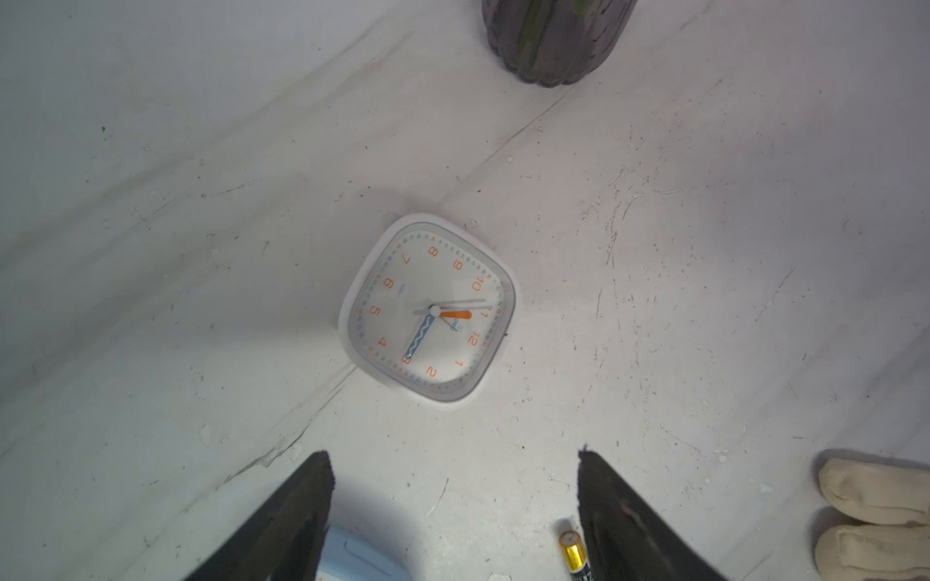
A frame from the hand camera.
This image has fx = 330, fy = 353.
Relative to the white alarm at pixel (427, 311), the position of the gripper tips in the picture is lower.
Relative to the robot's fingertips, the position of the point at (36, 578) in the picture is lower.
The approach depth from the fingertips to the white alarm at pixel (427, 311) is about 96 mm.
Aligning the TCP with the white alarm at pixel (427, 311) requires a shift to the left.
